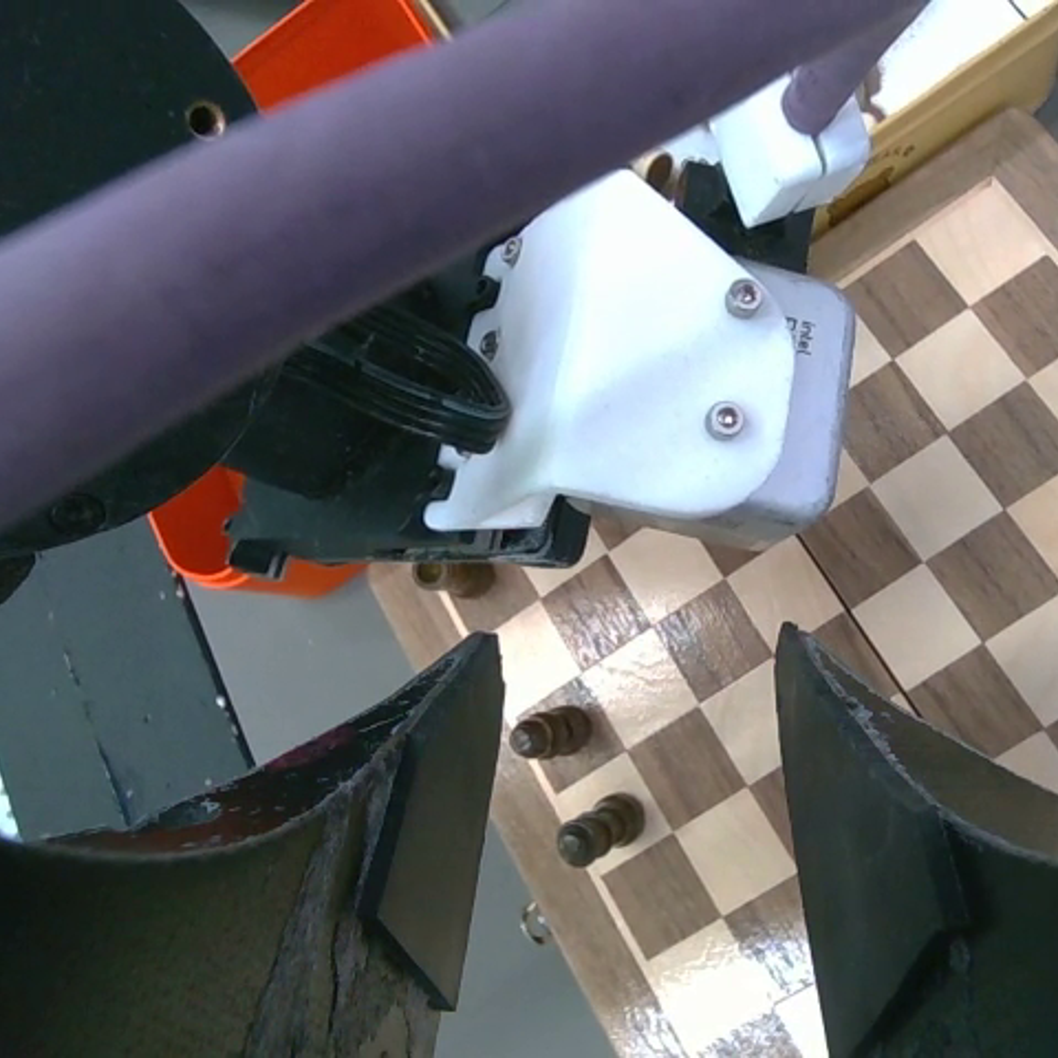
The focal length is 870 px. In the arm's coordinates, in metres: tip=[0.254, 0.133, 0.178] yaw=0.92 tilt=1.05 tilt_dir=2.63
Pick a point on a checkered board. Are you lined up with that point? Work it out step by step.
Checkered board: pixel (1045, 563)
Where the gripper would land, going straight down: (745, 666)
Gap right in the image ≈ 0.094 m
Gap up in the image ≈ 0.031 m
Image right, in the arm's axes = (cos(yaw), sin(yaw)) = (cos(0.92), sin(0.92)) = (0.606, 0.796)
Image up, in the arm's axes = (-sin(yaw), cos(yaw)) = (-0.796, 0.606)
Move = gap right * image right + gap up * image up = 0.094 * (0.606, 0.796) + 0.031 * (-0.796, 0.606) = (0.032, 0.094) m
Target = tip + move = (0.254, 0.133) + (0.032, 0.094) = (0.286, 0.227) m
Distance to move = sqrt(0.032^2 + 0.094^2) = 0.099 m
Lined up (within 0.02 m)? 0.099 >= 0.02, so no
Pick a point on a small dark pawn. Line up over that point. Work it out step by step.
Small dark pawn: pixel (613, 825)
Where the gripper would land, going straight down: (745, 666)
Gap right in the image ≈ -0.039 m
Gap up in the image ≈ -0.049 m
Image right, in the arm's axes = (cos(yaw), sin(yaw)) = (cos(0.92), sin(0.92)) = (0.606, 0.796)
Image up, in the arm's axes = (-sin(yaw), cos(yaw)) = (-0.796, 0.606)
Move = gap right * image right + gap up * image up = -0.039 * (0.606, 0.796) + (-0.049) * (-0.796, 0.606) = (0.015, -0.061) m
Target = tip + move = (0.254, 0.133) + (0.015, -0.061) = (0.269, 0.072) m
Distance to move = sqrt(0.015^2 + (-0.061)^2) = 0.063 m
Already lined up (within 0.02 m)? 0.063 >= 0.02, so no
